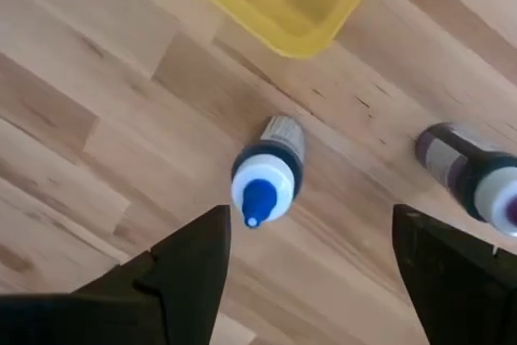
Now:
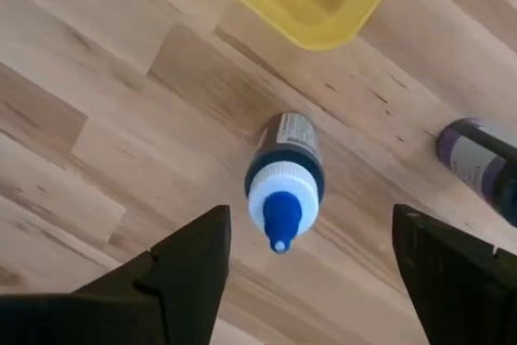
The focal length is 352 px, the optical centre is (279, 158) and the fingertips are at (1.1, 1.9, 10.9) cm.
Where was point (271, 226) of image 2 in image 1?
[247, 207]
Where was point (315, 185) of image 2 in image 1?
[292, 176]
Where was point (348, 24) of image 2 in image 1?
[326, 35]
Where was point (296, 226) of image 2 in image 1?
[270, 209]
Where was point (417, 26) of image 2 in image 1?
[395, 37]
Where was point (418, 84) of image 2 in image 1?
[398, 90]
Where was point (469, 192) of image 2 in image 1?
[443, 190]
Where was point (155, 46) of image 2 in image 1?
[159, 53]
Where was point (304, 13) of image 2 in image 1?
[293, 25]
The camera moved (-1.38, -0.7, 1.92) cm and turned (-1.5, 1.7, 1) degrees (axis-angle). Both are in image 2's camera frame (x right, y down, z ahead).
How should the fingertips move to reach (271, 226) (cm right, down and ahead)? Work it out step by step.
Same point in image 1: (247, 207)
Lens distortion: small
Without the rotation = (247, 207) rotated by (1.5, -1.7, -1) degrees = (237, 198)
Parallax in x = 237 - 271 = -34 px
Pixels from centre = 237 - 279 = -42 px
Depth = (focal length * move right - pixels from centre * move ahead) / parallax = (352 * (-1.38) - (-42) * 1.92) / (-34) = (-485.76 - (-80.64)) / (-34) = -405.12 / (-34) = 11.9 cm
Right of the camera = (x - centre x) * depth / focal length = (271 - 279) * 11.9 / 352 = -0.3 cm
Down from the camera = (y - centre y) * depth / focal length = (226 - 158) * 11.9 / 352 = 2.3 cm
Offset = (right, down, depth) - fingertips = (-0.3, 2.3, 11.9) - (1.1, 1.9, 10.9) = (-1.4, 0.4, 1.0) cm
Between the fingers? maybe
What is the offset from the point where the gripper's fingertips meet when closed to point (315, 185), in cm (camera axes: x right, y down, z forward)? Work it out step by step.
Same point in image 1: (292, 176)
Lens distortion: small
Without the rotation = (292, 176) rotated by (1.5, -1.7, -1) degrees = (282, 167)
Parallax in x = 282 - 315 = -33 px
Pixels from centre = 282 - 279 = 3 px
Depth = (focal length * move right - pixels from centre * move ahead) / parallax = (352 * (-1.38) - 3 * 1.92) / (-33) = (-485.76 - 5.76) / (-33) = -491.52 / (-33) = 14.9 cm
Right of the camera = (x - centre x) * depth / focal length = (315 - 279) * 14.9 / 352 = 1.5 cm
Down from the camera = (y - centre y) * depth / focal length = (185 - 158) * 14.9 / 352 = 1.1 cm
Offset = (right, down, depth) - fingertips = (1.5, 1.1, 14.9) - (1.1, 1.9, 10.9) = (0.4, -0.8, 4.0) cm
Between the fingers? no
